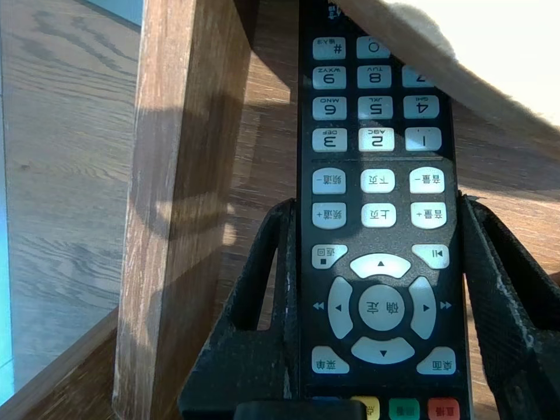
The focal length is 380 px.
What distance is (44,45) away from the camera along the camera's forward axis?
0.607m

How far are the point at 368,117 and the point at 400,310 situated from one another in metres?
0.046

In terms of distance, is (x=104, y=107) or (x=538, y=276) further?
(x=104, y=107)

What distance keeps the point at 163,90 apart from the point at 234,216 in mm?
82

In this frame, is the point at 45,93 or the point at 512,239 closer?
the point at 512,239

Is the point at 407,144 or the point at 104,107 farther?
the point at 104,107

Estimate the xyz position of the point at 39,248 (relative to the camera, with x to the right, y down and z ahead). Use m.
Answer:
(-0.423, 0.069, 0.709)

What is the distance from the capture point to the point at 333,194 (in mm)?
89

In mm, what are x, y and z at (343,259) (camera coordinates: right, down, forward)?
(15, 11, 86)

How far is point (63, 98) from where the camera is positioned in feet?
2.048

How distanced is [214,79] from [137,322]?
7.6 cm

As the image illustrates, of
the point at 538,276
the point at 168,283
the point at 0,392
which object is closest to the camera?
the point at 538,276

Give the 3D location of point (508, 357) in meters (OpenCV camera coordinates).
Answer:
(0.040, 0.026, 0.062)

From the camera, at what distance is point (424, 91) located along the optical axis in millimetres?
90

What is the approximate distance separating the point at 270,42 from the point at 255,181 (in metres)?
0.057

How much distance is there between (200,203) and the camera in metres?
0.130

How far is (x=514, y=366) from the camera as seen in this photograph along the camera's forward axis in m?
0.061

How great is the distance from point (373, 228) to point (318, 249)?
0.044 ft

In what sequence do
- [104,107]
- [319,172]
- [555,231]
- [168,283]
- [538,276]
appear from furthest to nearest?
[104,107], [555,231], [168,283], [319,172], [538,276]

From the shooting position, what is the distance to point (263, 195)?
6.65 inches

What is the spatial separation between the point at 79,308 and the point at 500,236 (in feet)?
2.561

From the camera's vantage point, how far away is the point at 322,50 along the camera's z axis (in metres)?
0.094

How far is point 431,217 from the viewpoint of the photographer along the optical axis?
85 mm
